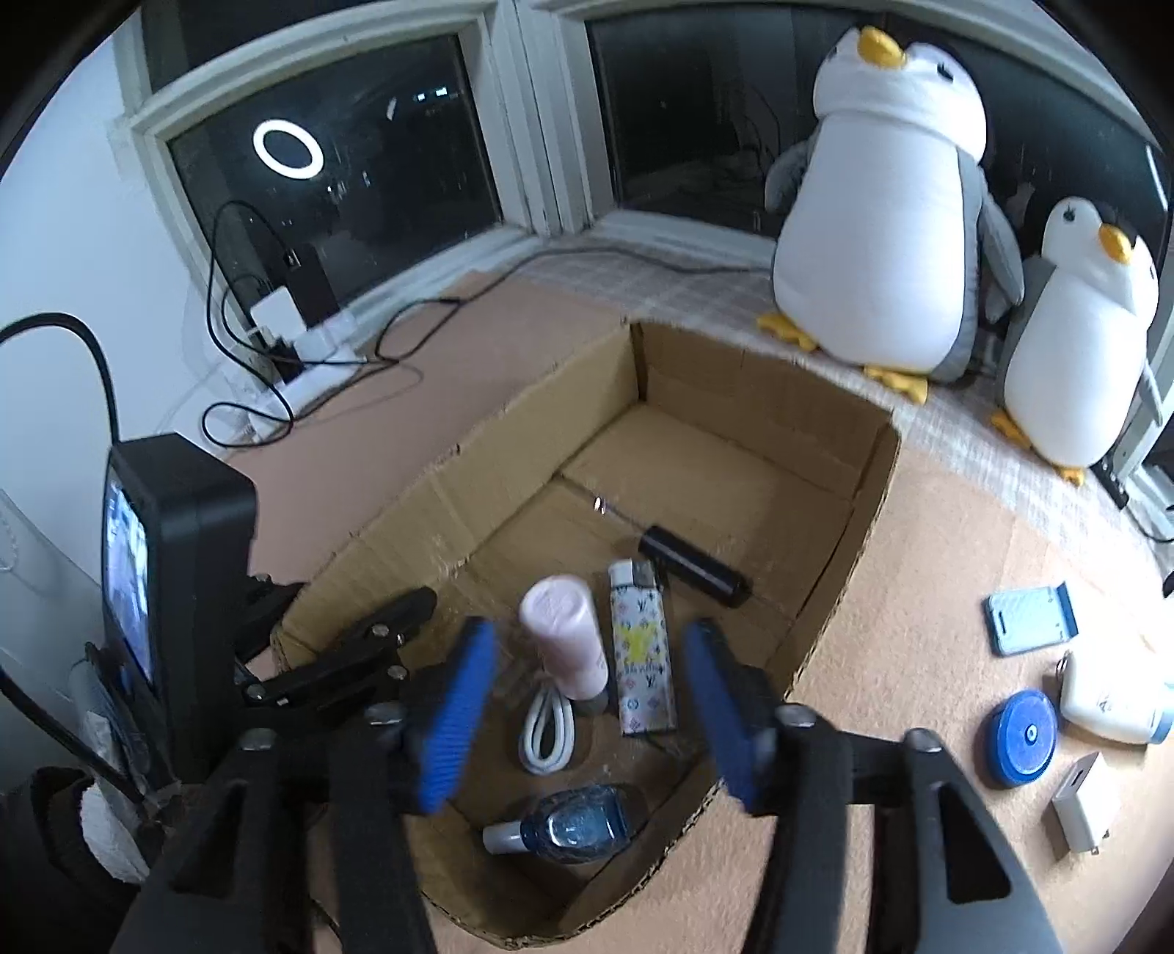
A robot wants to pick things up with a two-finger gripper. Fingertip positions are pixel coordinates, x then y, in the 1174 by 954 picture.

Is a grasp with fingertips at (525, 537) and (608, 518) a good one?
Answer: No

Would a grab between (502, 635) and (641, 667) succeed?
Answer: Yes

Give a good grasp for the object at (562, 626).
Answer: [[518, 651], [618, 669]]

